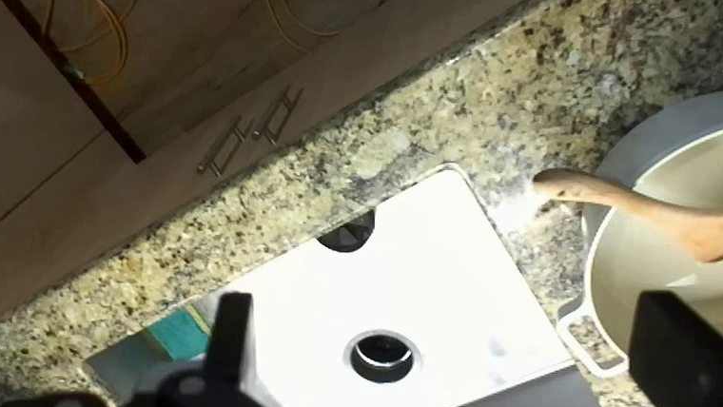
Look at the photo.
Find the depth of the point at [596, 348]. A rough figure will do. 63 cm, roughly.
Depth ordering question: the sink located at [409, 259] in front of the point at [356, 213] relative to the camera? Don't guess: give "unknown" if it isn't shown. No
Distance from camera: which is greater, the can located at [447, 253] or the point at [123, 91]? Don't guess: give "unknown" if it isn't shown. unknown
